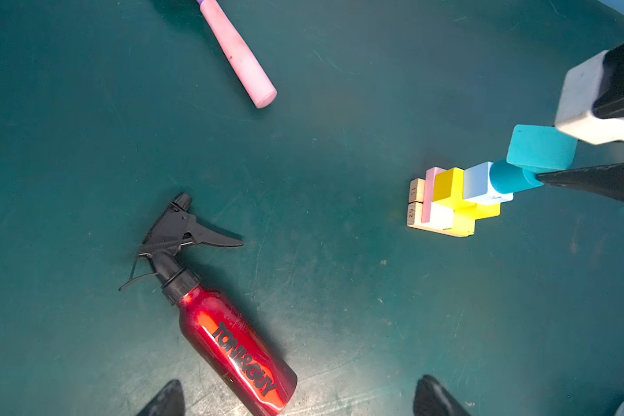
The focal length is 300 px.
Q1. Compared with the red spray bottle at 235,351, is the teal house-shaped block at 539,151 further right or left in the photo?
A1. right

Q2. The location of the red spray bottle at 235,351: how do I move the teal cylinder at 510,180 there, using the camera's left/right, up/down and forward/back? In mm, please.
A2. left by 232, down by 131, back by 14

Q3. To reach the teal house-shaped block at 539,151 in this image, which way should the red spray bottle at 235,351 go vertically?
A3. up

